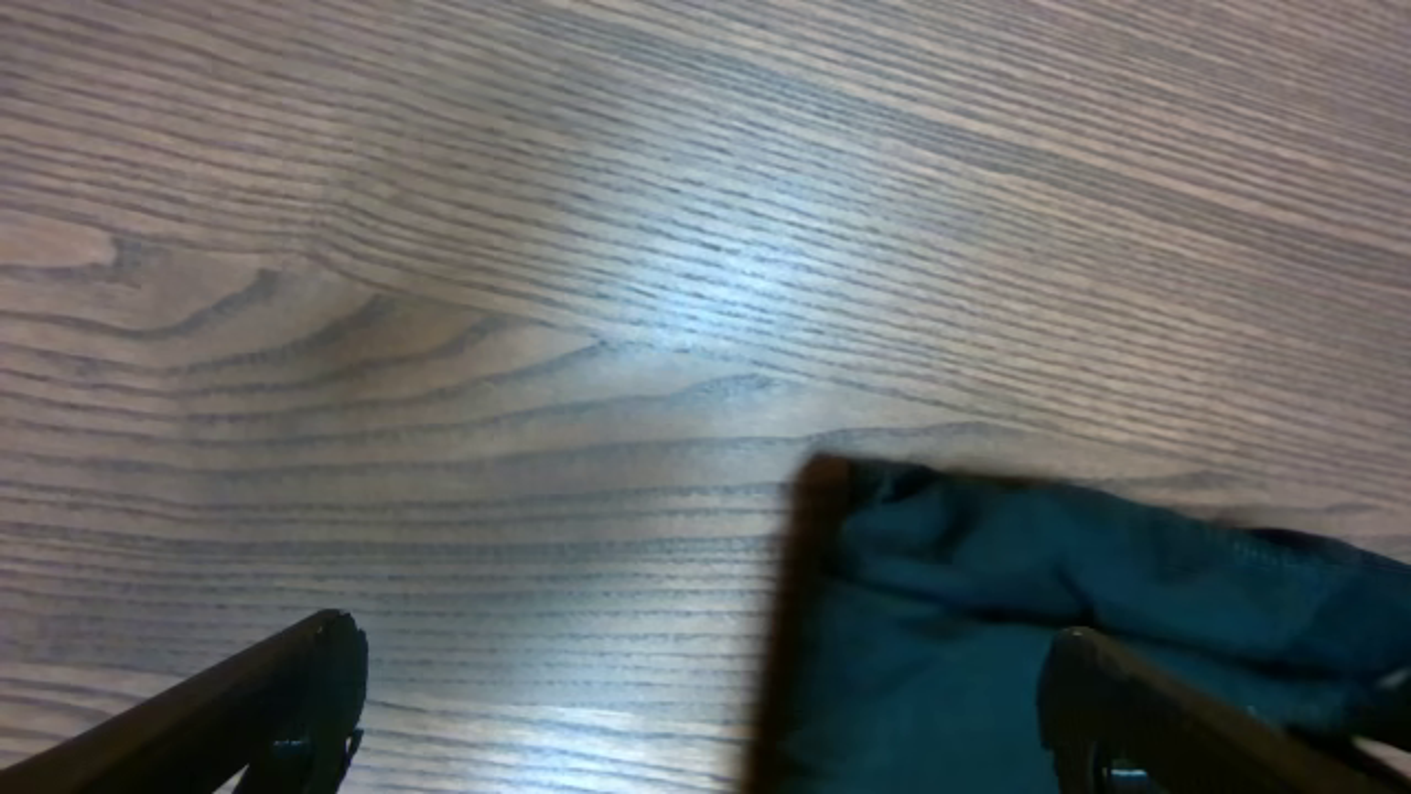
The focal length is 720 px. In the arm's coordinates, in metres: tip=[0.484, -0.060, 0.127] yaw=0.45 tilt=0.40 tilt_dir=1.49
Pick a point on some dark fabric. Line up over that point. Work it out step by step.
Dark fabric: at (973, 563)
Going straight down, the gripper lands at: (617, 457)
Error right in the image ~ 0.119 m
Error up in the image ~ -0.038 m
Image right, in the arm's axes = (cos(yaw), sin(yaw)) = (cos(0.45), sin(0.45)) = (0.900, 0.435)
Image up, in the arm's axes = (-sin(yaw), cos(yaw)) = (-0.435, 0.900)
Move = error right * image right + error up * image up = 0.119 * (0.900, 0.435) + (-0.038) * (-0.435, 0.900) = (0.124, 0.018) m
Target = tip + move = (0.484, -0.060) + (0.124, 0.018) = (0.608, -0.042) m
Distance to move = sqrt(0.124**2 + 0.018**2) = 0.125 m
Lined up before moving (within 0.02 m)? 0.125 >= 0.02, so no
